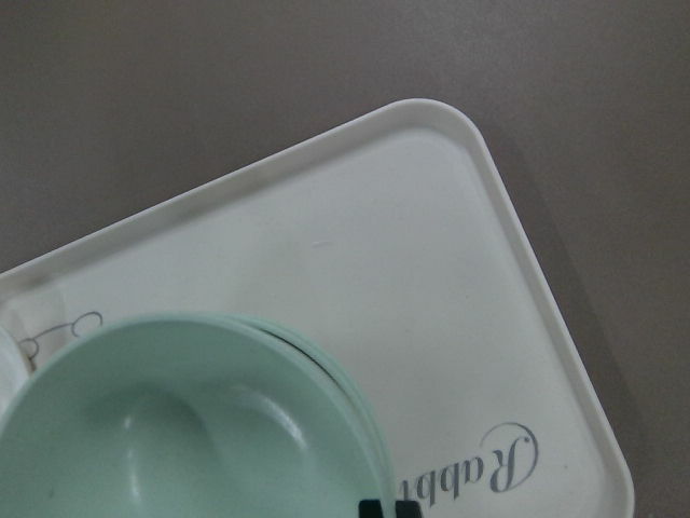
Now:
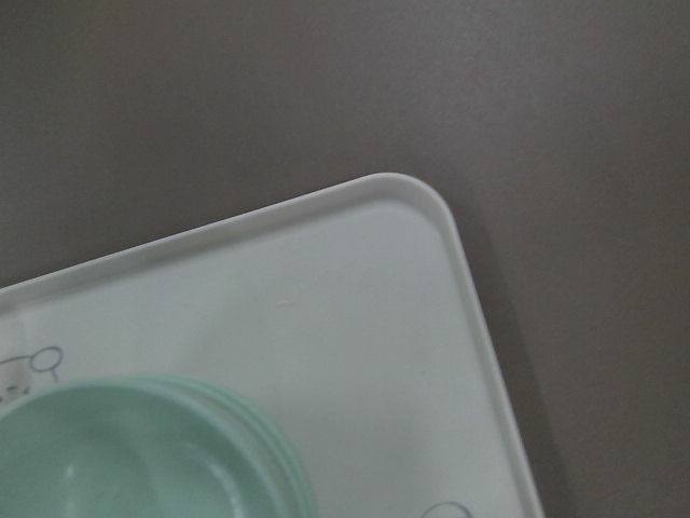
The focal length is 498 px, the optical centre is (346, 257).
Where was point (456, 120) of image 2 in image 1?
[475, 40]
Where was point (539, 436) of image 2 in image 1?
[592, 349]
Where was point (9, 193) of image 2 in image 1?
[32, 167]
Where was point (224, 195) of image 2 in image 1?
[246, 144]
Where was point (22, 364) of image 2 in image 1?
[64, 331]
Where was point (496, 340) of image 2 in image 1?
[538, 257]
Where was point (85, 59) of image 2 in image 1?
[94, 27]
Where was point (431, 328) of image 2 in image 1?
[470, 252]
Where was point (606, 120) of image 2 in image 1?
[631, 21]
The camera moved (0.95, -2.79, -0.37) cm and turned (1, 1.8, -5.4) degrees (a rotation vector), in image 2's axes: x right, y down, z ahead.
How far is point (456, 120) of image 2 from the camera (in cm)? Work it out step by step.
In image 1: (475, 40)
Lens distortion: small
With the camera's turn undone = (475, 40) rotated by (-1, -1.8, 5.4) degrees = (477, 64)
Parallax in y = 64 - 120 = -56 px
Pixels from centre = 64 - 257 = -193 px
Depth = (focal length × move down - pixels from centre × move ahead) / parallax = (498 × (-2.79) - (-193) × (-0.37)) / (-56) = (-1389.42 - 71.41) / (-56) = -1460.83 / (-56) = 26.1 cm
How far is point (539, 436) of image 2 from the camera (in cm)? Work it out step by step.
In image 1: (592, 349)
Lens distortion: small
With the camera's turn undone = (592, 349) rotated by (-1, -1.8, 5.4) degrees = (564, 378)
Parallax in y = 378 - 436 = -58 px
Pixels from centre = 378 - 257 = 121 px
Depth = (focal length × move down - pixels from centre × move ahead) / parallax = (498 × (-2.79) - 121 × (-0.37)) / (-58) = (-1389.42 - (-44.77)) / (-58) = -1344.65 / (-58) = 23.2 cm
